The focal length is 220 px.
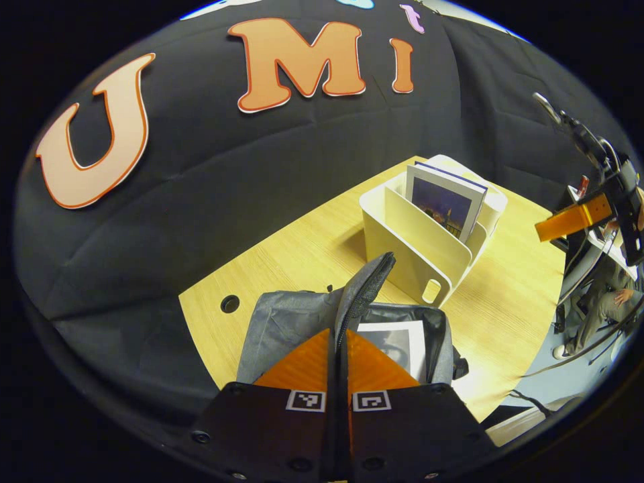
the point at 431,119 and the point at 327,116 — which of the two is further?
the point at 431,119

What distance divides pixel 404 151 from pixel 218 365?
1053mm

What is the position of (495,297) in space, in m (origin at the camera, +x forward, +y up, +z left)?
(0.356, -0.144, -0.396)

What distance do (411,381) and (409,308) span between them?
0.33 meters

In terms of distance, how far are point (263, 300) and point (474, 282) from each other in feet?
1.59

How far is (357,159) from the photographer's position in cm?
65.1

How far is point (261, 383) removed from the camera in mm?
73

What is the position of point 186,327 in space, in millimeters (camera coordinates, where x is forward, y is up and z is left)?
(489, -279, 402)

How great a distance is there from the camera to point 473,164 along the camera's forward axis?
3.356ft

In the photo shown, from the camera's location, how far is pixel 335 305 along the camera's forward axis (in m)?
0.40

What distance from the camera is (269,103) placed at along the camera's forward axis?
35.9 centimetres

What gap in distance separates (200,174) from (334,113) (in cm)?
37.9

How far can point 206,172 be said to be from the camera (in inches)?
15.13

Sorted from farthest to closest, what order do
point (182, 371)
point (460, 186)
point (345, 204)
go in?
point (345, 204) > point (182, 371) > point (460, 186)

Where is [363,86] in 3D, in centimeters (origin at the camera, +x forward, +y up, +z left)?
(46.2, 51.9, -11.5)

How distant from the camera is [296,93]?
0.38 m

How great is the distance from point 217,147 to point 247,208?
19.8 cm

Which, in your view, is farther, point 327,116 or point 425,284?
point 327,116

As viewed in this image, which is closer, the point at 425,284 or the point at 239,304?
the point at 425,284

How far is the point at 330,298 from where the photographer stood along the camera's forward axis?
0.42m

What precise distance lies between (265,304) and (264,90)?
51.8cm

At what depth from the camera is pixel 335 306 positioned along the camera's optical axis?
0.40m

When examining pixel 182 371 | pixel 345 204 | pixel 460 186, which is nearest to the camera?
pixel 460 186
